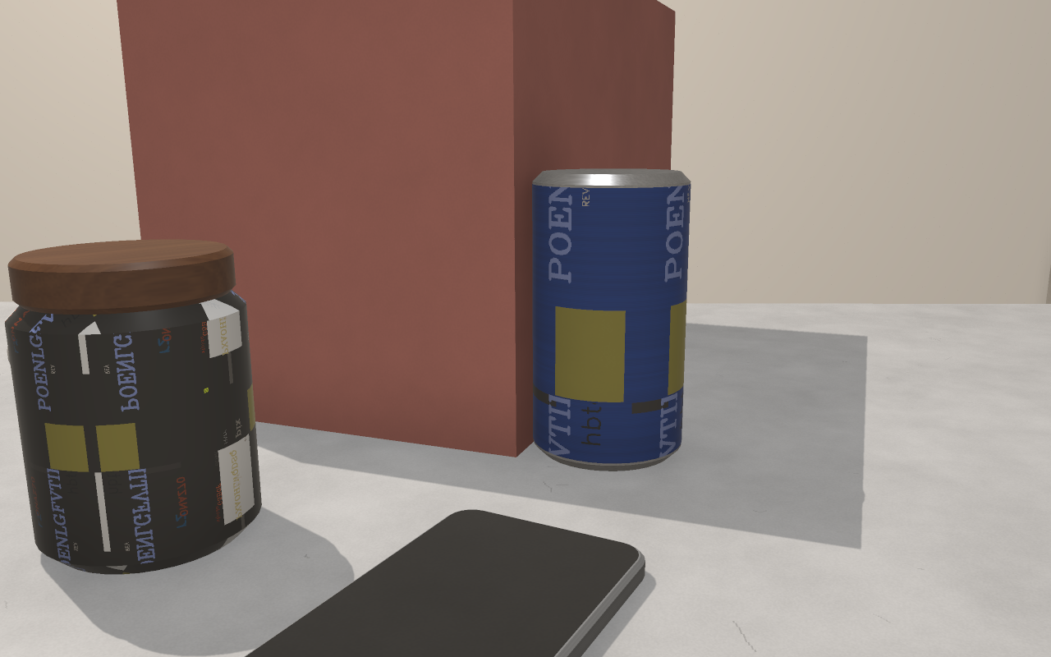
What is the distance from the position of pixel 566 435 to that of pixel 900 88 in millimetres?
3880

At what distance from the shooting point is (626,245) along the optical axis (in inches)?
13.29

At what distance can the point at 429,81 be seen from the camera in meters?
0.357

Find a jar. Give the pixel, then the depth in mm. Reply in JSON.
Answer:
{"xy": [133, 402], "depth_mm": 263}

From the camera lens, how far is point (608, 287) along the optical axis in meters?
0.341

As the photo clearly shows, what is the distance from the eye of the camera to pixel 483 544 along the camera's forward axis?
0.920 ft

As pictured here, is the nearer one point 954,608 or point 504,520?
point 954,608

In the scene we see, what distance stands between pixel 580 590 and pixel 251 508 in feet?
0.402

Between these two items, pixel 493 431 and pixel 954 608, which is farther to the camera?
pixel 493 431

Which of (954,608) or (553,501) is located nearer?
(954,608)

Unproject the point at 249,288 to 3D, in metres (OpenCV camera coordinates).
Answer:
(-0.131, -0.019, 0.412)

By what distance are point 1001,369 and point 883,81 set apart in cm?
360.6

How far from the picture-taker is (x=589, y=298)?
1.127 feet

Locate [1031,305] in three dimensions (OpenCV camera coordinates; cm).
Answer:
(40.9, -1.8, 70.1)

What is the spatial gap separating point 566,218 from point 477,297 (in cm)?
5.5

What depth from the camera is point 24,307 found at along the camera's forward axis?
0.266 metres

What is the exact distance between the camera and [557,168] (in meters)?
0.399

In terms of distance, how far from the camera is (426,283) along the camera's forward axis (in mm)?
377
